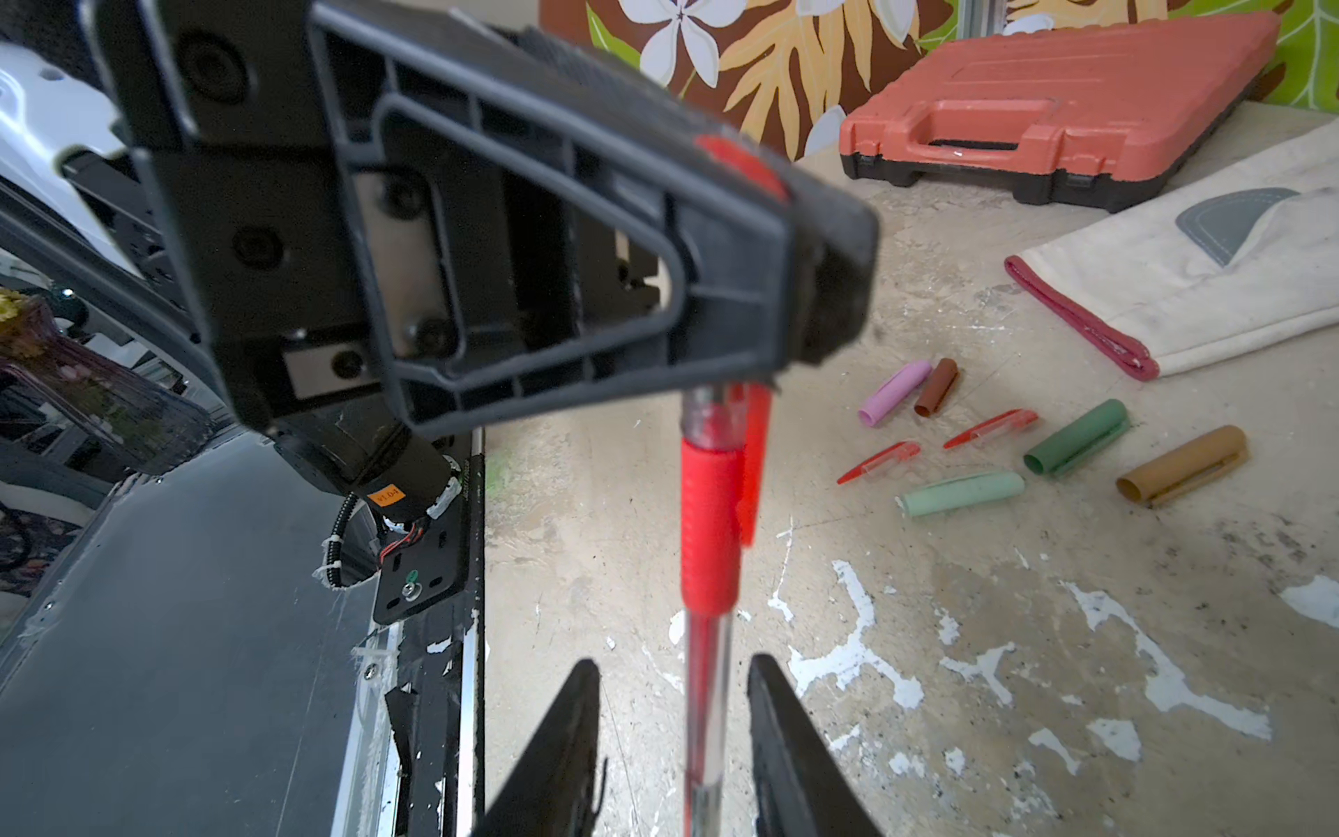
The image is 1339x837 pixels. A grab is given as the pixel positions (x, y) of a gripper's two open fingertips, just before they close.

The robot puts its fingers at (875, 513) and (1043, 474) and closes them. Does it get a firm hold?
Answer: No

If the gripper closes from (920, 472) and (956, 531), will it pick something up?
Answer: Yes

